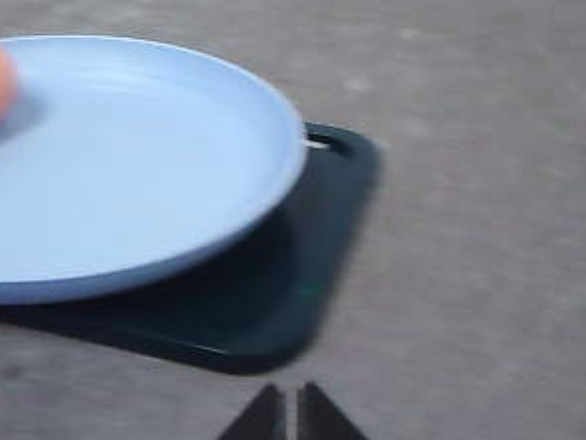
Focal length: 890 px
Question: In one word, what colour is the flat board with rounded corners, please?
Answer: Black

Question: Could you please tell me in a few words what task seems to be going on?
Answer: Possibly moving something on or off a plate

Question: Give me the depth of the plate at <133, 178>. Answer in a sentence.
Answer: From the lens, the plate at <133, 178> is about 37.7 cm away.

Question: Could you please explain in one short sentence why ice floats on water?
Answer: Ice floats because it is less dense than liquid water.

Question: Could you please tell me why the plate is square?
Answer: The plate isn't square; it has a rounded edge.

